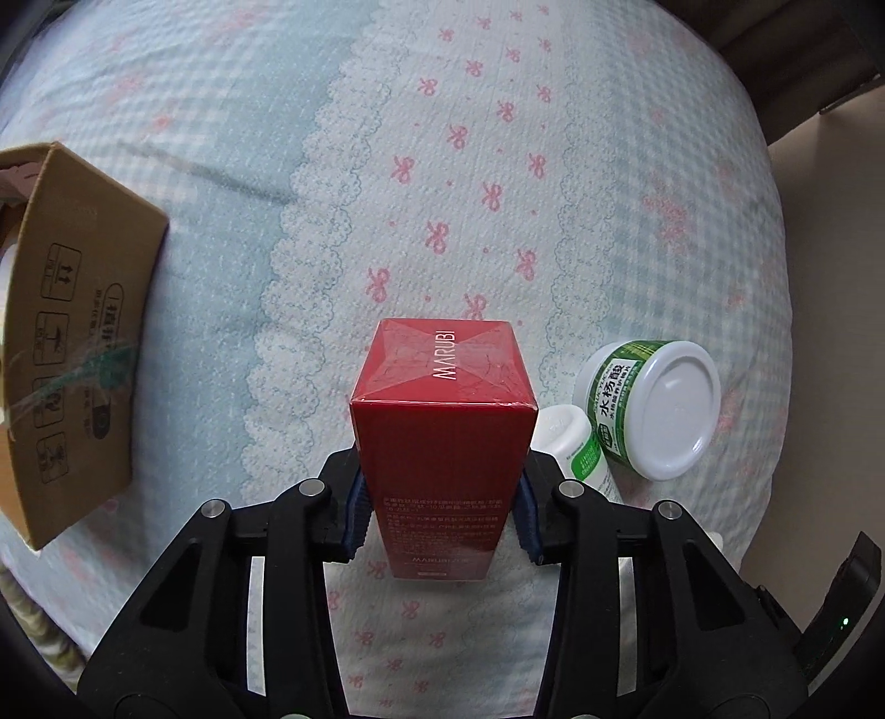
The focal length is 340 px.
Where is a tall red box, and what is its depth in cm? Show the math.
Pixel: (443, 437)
Edge pixels: (356, 447), (527, 452)
Span in the image = sqrt((527 - 356)**2 + (452 - 447)**2) = 171 px
Actual span ~ 4.0 cm
Distance from the camera = focal length * actual span / span in the image = 340 * 4.0 / 171 = 8.0 cm
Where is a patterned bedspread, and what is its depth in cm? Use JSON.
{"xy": [443, 166], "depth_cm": 16.2}
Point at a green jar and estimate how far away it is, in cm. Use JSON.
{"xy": [653, 404], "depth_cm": 12.9}
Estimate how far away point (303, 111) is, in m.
0.148
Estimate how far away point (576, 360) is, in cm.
17.7
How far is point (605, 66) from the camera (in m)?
0.183
